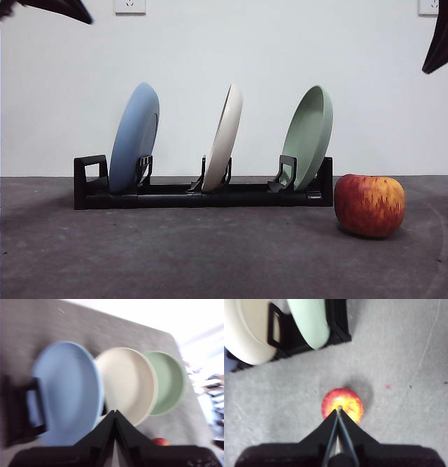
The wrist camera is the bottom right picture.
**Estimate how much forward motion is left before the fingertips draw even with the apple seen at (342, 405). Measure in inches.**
4.7 in.

